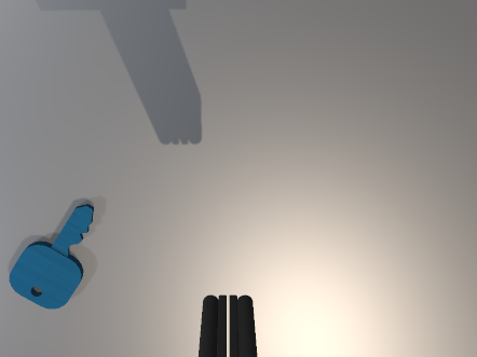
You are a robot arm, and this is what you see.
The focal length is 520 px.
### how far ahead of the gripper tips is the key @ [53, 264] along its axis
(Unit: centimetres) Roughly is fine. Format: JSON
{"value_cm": 5}

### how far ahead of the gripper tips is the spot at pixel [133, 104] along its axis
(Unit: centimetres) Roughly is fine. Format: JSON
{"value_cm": 5}

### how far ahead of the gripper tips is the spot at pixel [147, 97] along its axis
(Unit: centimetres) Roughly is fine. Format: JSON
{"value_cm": 5}

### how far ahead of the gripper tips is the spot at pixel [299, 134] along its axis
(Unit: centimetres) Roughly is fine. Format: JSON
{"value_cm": 5}

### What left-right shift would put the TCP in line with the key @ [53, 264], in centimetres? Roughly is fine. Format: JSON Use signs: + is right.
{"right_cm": -6}

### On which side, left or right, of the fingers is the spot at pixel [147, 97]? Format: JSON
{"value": "left"}

